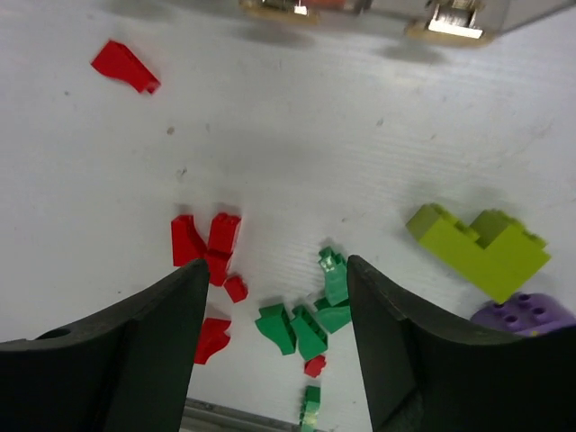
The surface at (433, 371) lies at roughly 5.9 centimetres from the camera.
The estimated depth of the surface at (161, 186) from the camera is 23.5 centimetres.
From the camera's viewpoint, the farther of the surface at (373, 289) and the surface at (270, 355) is the surface at (270, 355).
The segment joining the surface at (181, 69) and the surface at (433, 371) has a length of 21.2 centimetres.
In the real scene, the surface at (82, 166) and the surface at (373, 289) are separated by 21.7 centimetres, point to point.
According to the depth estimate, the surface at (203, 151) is 22.6 centimetres from the camera.
